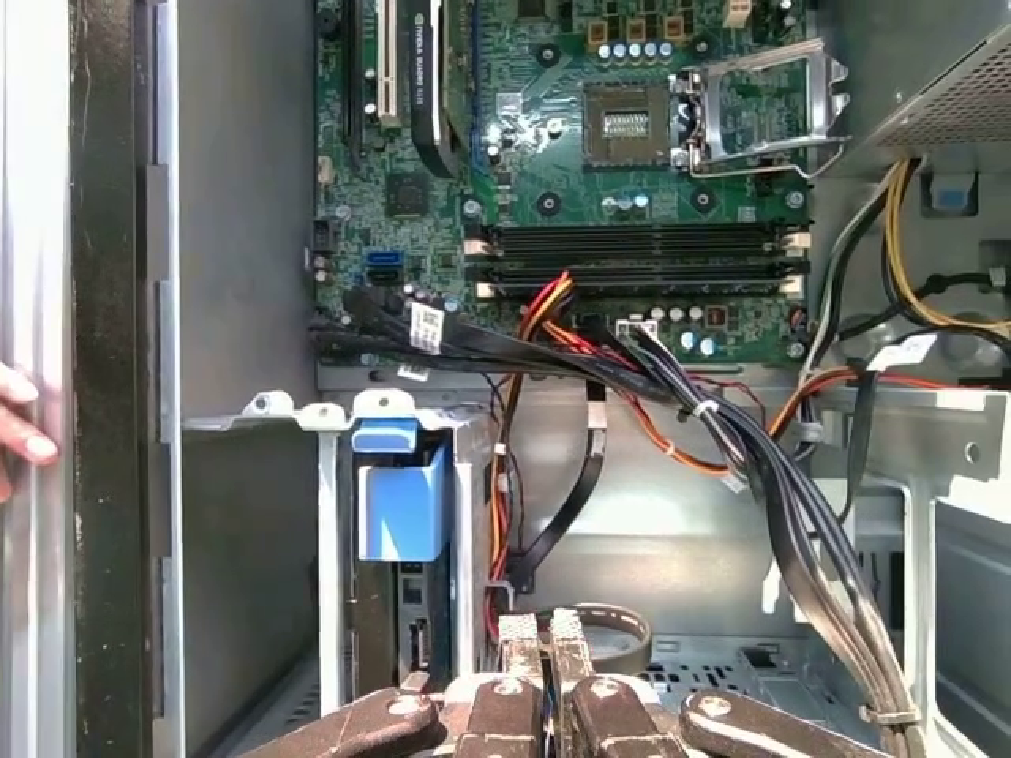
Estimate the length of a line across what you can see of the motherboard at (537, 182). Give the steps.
Real size: about 24.1 cm
Opposite edges: (316, 182), (806, 182)
Size in the image = 806 - 316 = 490 px
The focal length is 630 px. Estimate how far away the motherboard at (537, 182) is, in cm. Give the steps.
Depth = focal length * real size / size in the image = 630 * 24.1 / 490 = 31.0 cm
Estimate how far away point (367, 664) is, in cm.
18.3
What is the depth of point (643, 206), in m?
0.301
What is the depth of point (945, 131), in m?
0.253
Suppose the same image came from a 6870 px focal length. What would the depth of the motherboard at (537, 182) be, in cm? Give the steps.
Depth = focal length * real size / size in the image = 6870 * 24.1 / 490 = 337.9 cm
